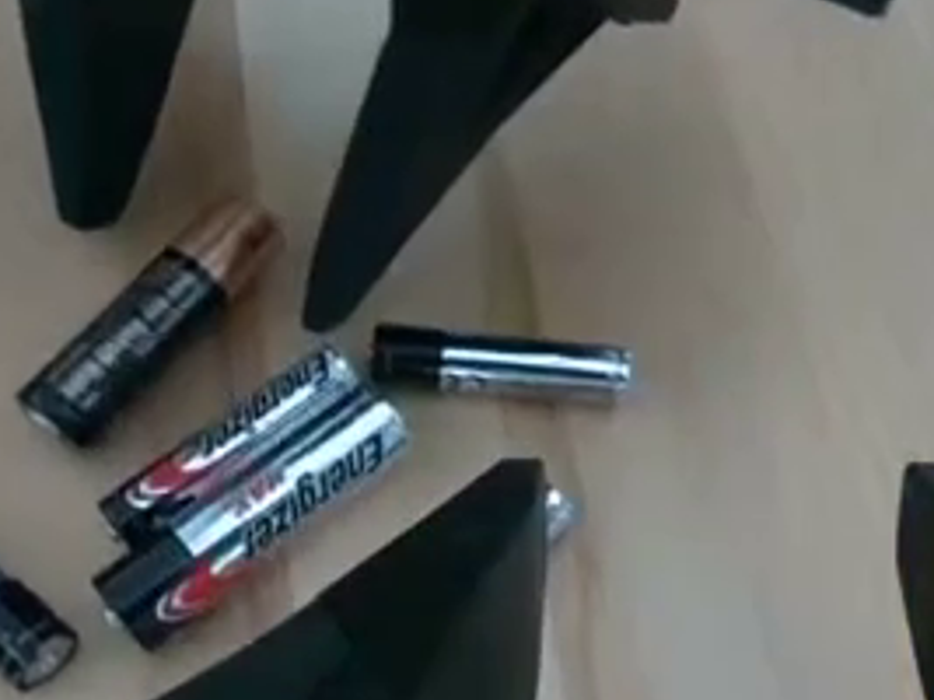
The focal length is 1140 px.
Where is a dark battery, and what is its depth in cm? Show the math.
Location: (162, 313)
Endpoints: (47, 427), (262, 211)
Apparent size = sqrt((262 - 47)^2 + (427 - 211)^2) = 305 px
Physical size ≈ 4.9 cm
Distance = focal length * physical size / apparent size = 1140 * 4.9 / 305 = 18.3 cm
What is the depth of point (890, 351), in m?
0.208
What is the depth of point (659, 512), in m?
0.186
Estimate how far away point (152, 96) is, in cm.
19.7
